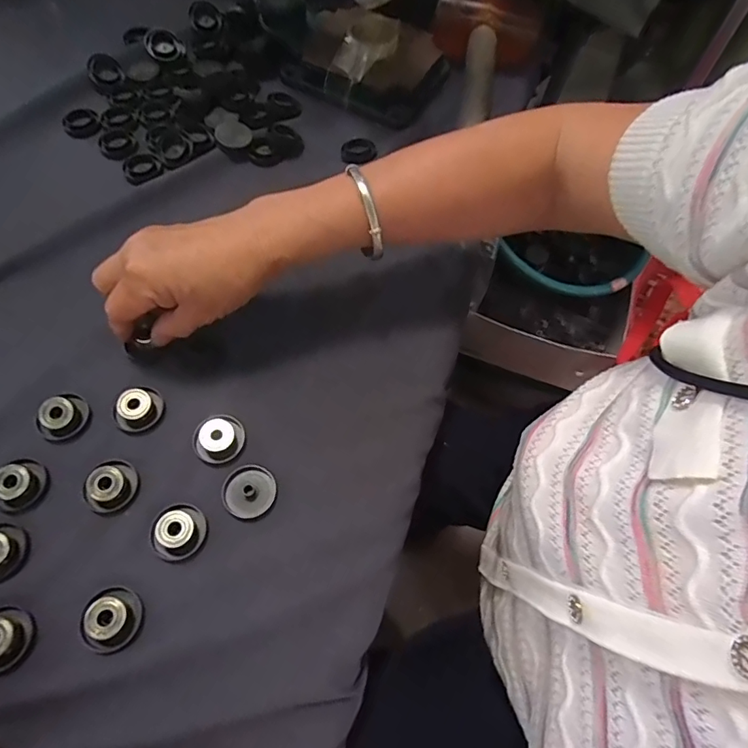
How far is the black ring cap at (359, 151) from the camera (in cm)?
46.1
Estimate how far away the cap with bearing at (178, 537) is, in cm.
30.3
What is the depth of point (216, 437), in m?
0.327
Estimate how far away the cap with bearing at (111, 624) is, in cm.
28.0
